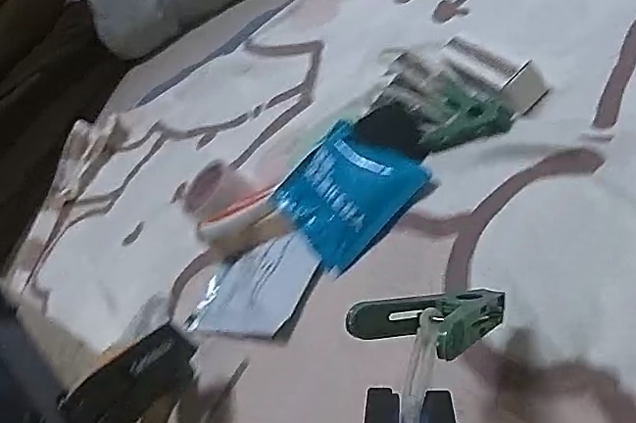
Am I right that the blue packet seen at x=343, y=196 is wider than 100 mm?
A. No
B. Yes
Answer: A
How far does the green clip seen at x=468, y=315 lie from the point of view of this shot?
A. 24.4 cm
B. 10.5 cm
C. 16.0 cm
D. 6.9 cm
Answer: C
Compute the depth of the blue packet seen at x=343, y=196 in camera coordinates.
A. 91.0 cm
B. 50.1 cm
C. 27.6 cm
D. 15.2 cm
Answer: C
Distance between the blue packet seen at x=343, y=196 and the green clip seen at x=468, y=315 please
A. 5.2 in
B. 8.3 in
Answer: A
